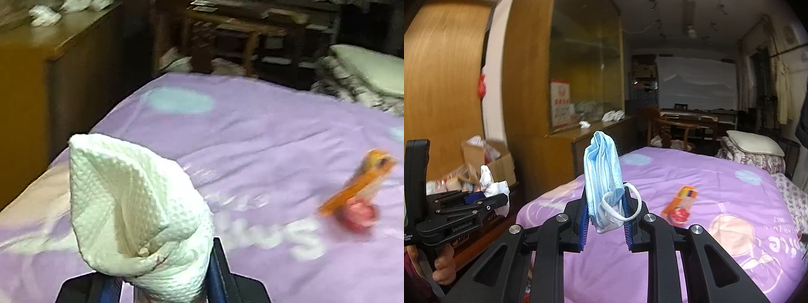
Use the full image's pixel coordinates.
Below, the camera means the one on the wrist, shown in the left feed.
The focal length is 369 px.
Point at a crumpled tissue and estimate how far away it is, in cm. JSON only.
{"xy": [145, 222], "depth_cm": 9.0}
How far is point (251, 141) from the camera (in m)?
0.635
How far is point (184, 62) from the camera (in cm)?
145.3
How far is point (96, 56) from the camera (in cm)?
87.3
